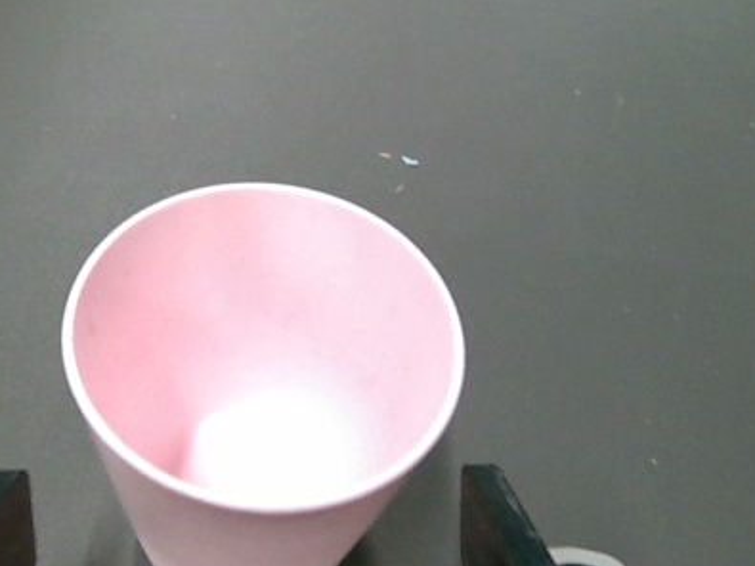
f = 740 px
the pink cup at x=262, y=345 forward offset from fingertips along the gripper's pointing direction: 21 millimetres
